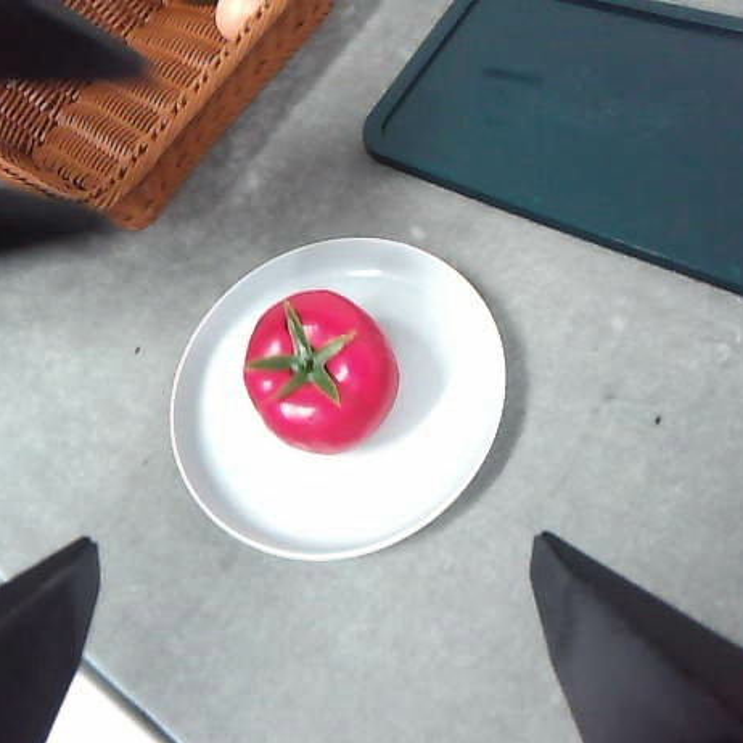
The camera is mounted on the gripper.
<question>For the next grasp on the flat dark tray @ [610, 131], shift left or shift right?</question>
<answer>Right, no doubt.</answer>
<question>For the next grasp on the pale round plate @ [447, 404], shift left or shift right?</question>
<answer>Right, no doubt.</answer>
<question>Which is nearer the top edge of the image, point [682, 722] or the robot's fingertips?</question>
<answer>The robot's fingertips are closer to the top edge than point [682, 722].</answer>
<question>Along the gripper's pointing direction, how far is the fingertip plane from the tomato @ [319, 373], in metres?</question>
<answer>0.212 m ahead.</answer>
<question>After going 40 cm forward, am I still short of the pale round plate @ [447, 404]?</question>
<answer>No</answer>
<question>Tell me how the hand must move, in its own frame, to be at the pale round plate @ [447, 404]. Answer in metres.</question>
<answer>It's 0.069 m to the right, 0.075 m down and 0.245 m forward.</answer>
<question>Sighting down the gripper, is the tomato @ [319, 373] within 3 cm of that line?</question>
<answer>No</answer>
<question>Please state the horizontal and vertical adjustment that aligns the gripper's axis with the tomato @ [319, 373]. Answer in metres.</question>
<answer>The alignment correction needed for the tomato @ [319, 373] in the tool frame is 0.001 m to the right and 0.046 m down.</answer>
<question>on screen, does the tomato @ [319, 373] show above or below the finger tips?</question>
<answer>The tomato @ [319, 373] appears above the finger tips in the camera image.</answer>
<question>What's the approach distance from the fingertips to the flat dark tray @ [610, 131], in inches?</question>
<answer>13.2 in.</answer>
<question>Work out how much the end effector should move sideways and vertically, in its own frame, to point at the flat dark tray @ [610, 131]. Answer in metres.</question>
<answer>In the gripper frame, pointing the fingers straight at the flat dark tray @ [610, 131] calls for a shift of 0.168 m to the right and 0.056 m up.</answer>
